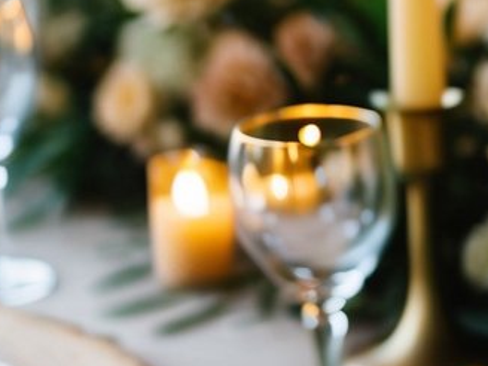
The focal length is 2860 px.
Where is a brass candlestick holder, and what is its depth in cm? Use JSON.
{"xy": [424, 317], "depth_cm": 127.4}
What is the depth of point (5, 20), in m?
1.351
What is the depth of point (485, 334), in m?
1.278
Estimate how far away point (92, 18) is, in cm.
157.5
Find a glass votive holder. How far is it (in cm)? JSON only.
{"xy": [189, 219], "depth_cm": 140.7}
